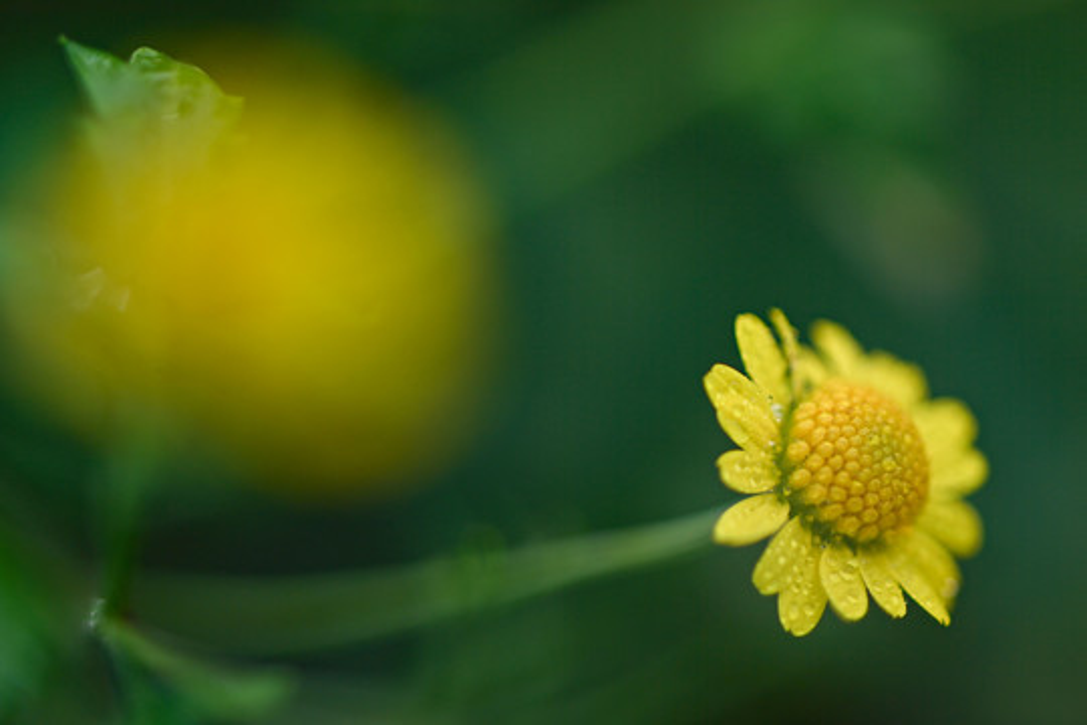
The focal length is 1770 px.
Which one is closer to the lens, the green leaf at 151,105 or the spot at 313,536, in this image?

the green leaf at 151,105

From this vantage point, how far off is the yellow flower at 842,476? A rough figure will do.

9 centimetres

Which is nearest the camera out of the flower petal at 802,593 and the green stem at 397,589?

the flower petal

Find the depth of the yellow disc floret at 854,464. A rough figure will do.

9 centimetres

Not the pixel distance, the real one: how far is the green leaf at 151,105 from the flower petal at 802,593? A rough figure will do.

4 centimetres

How far away from the viewer does the spot at 459,498 sit? A rough figure will do.

15 centimetres

How far does the yellow flower at 842,476 sit from the spot at 313,536? A rough figure will do.

6 centimetres

